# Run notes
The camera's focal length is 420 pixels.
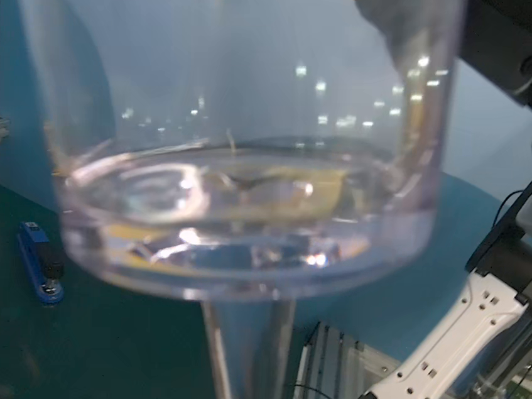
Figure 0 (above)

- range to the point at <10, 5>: 70.4 centimeters
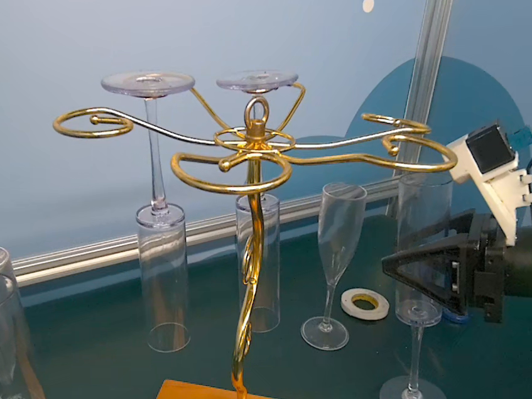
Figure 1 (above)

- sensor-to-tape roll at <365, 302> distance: 66.3 centimeters
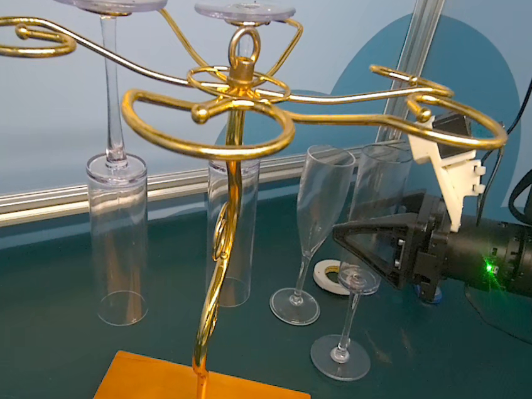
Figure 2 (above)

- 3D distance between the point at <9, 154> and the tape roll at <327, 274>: 46.5 centimeters
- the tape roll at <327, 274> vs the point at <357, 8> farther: the point at <357, 8>
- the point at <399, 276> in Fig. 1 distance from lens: 39.8 centimeters
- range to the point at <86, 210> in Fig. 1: 63.3 centimeters
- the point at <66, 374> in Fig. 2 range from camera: 41.5 centimeters
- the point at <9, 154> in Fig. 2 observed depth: 53.7 centimeters
